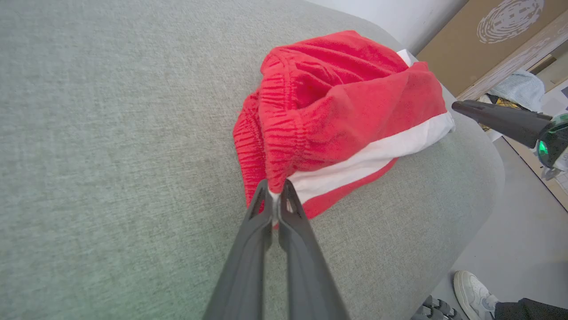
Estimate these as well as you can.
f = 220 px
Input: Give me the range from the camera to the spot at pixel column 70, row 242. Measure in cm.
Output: 8.9 cm
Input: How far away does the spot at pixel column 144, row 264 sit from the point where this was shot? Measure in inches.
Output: 3.9 in
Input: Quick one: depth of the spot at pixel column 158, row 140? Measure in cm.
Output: 12.6 cm
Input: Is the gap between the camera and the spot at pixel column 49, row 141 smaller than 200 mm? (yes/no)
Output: yes
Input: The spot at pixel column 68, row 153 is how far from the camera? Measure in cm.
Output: 10.3 cm
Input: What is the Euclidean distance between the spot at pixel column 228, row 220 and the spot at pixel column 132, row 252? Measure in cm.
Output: 4.7 cm
